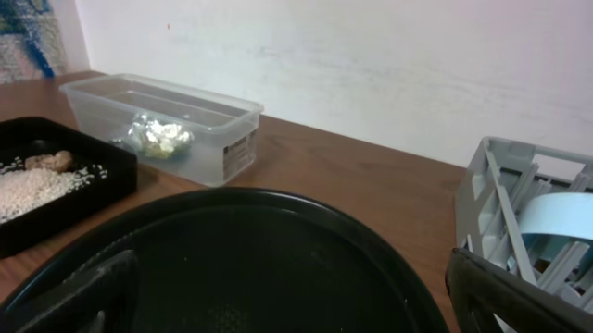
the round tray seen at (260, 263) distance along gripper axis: 17.5 centimetres
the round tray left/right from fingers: 3.6 centimetres left
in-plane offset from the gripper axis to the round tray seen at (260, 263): 3.6 centimetres left, then 15.7 centimetres down
